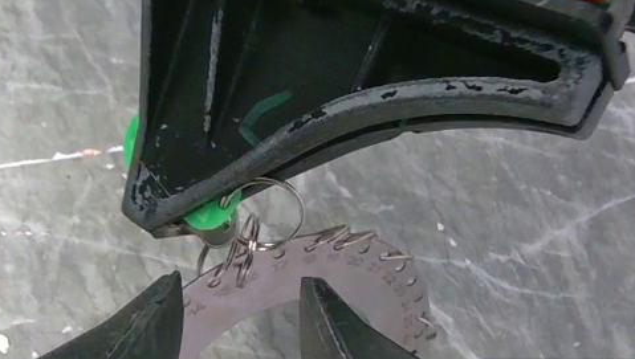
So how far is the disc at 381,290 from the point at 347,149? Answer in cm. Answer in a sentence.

A string stretched from the disc at 381,290 to the point at 347,149 would measure 8.1cm.

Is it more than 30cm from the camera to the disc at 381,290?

no

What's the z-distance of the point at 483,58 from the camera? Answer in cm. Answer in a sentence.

The camera is separated from the point at 483,58 by 11.4cm.

